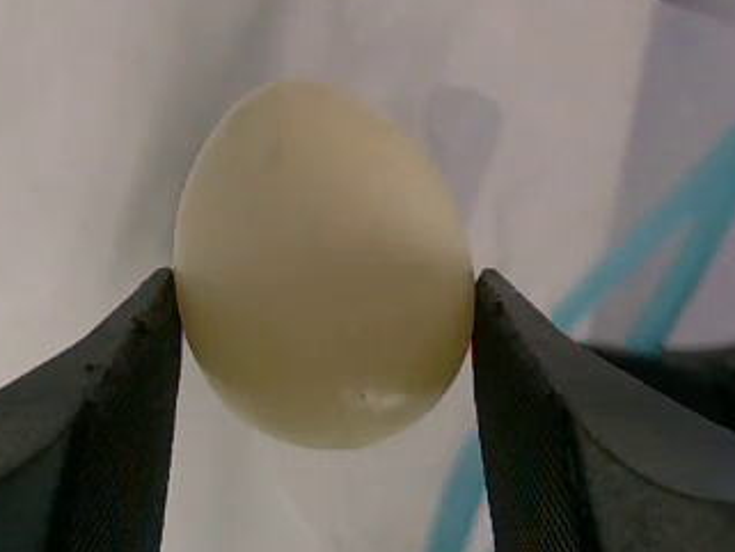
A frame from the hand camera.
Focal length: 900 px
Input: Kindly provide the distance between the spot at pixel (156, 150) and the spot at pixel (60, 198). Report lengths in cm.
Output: 5.2
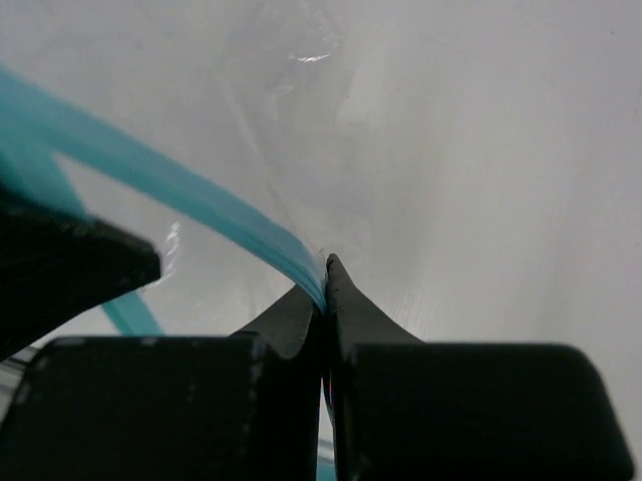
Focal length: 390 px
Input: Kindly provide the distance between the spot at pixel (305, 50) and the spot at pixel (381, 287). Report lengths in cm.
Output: 25.2
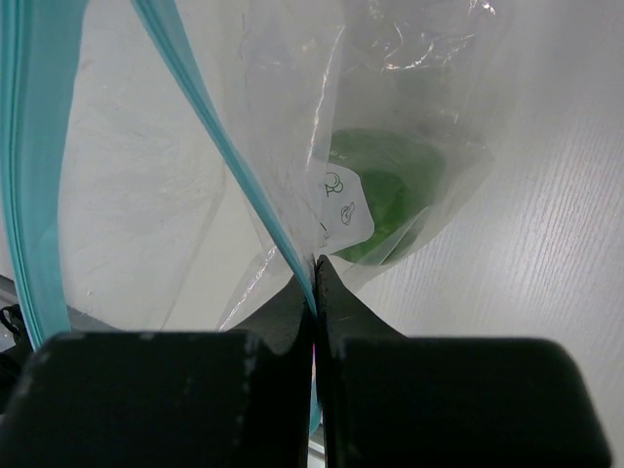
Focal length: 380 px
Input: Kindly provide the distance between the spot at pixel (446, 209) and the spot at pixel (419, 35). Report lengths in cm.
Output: 12.9
